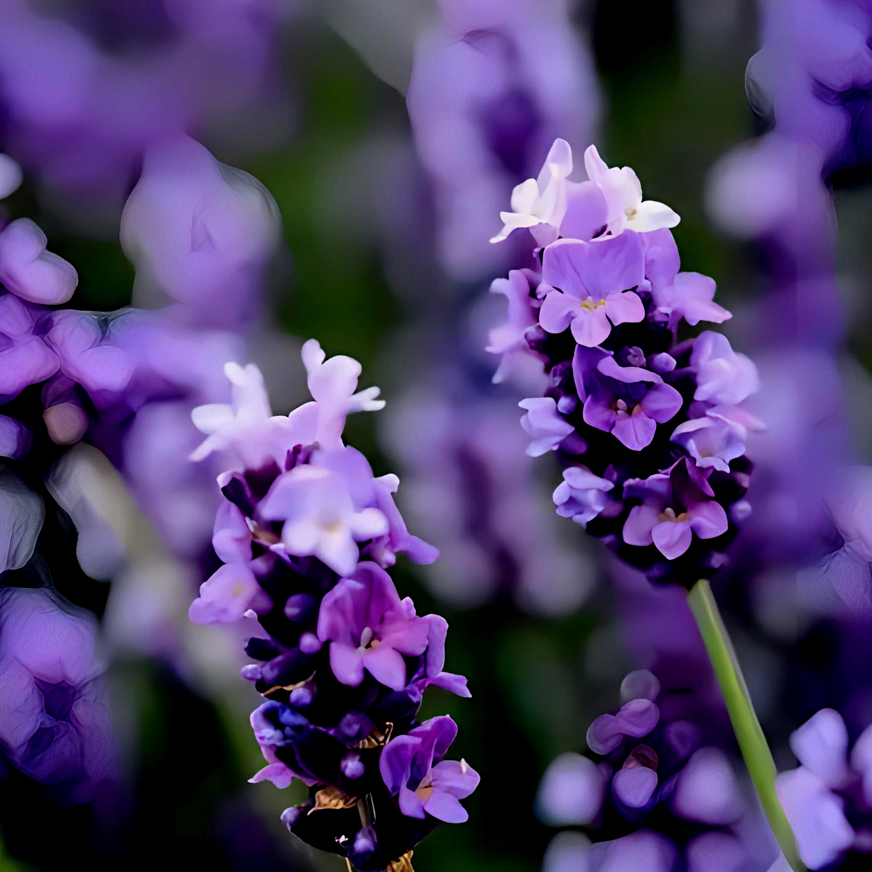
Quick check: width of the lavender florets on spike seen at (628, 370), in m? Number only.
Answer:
0.019
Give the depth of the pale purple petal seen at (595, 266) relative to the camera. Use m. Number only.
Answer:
0.123
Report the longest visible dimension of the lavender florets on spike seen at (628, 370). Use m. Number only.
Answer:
0.040
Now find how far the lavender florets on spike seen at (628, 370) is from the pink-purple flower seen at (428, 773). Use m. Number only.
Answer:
0.038
